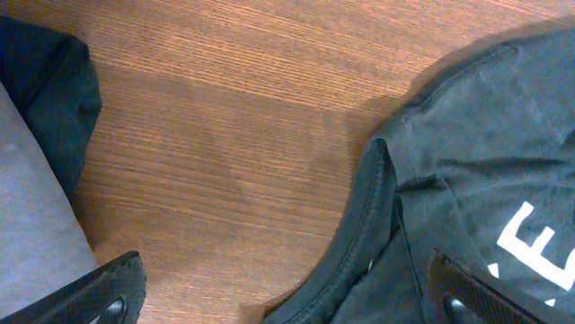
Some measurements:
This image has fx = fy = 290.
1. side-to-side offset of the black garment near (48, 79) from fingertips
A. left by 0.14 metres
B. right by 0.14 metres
A
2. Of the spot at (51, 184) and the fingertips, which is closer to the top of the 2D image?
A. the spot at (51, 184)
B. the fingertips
A
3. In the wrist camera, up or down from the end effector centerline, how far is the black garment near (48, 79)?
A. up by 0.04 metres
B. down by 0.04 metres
A
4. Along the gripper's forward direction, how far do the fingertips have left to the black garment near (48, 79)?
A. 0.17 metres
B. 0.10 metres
B
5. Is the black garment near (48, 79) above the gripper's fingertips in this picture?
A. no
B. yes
B
